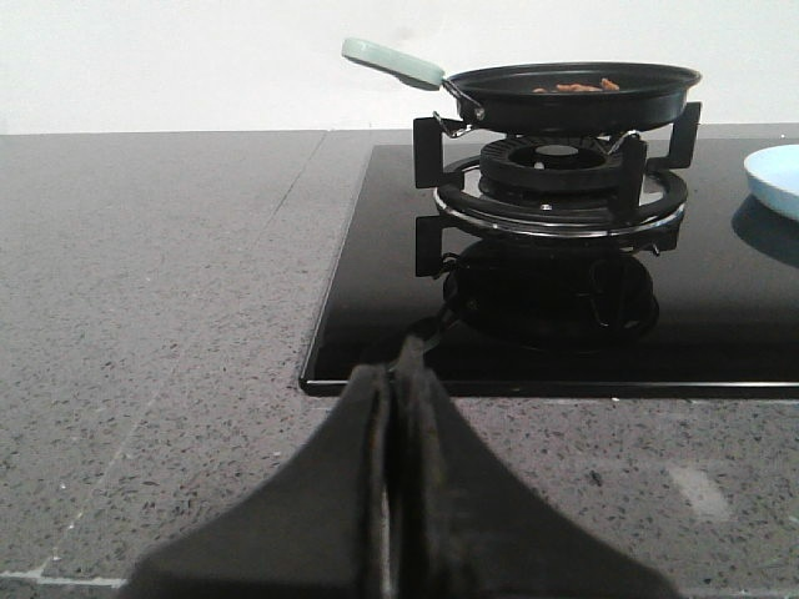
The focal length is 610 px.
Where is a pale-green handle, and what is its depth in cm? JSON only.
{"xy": [415, 71], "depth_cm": 36.3}
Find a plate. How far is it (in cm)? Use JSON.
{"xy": [772, 167], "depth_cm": 46.0}
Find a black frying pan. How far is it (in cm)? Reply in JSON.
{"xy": [497, 100], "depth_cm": 36.3}
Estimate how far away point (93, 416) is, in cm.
24.2
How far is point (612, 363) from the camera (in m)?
0.260
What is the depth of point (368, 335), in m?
0.287
